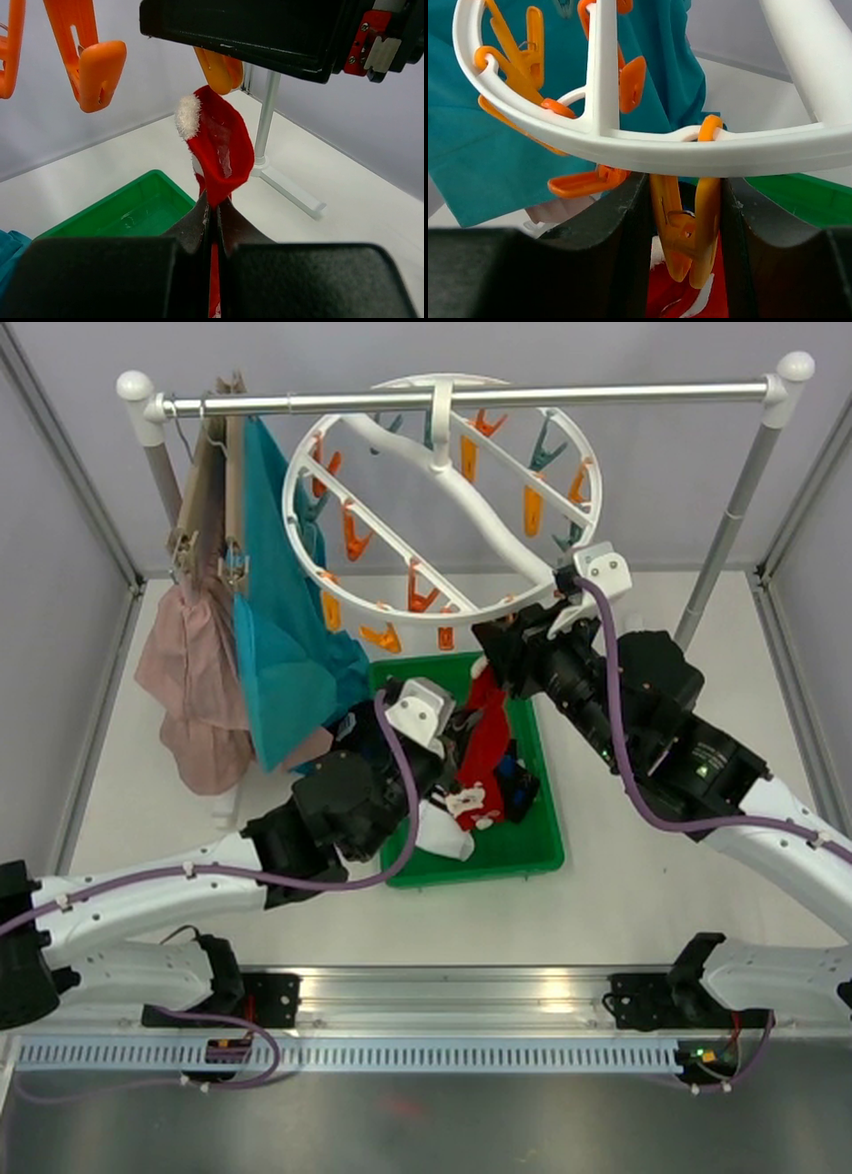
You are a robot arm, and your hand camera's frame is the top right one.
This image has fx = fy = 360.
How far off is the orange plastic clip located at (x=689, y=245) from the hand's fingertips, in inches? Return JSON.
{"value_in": 1.4}
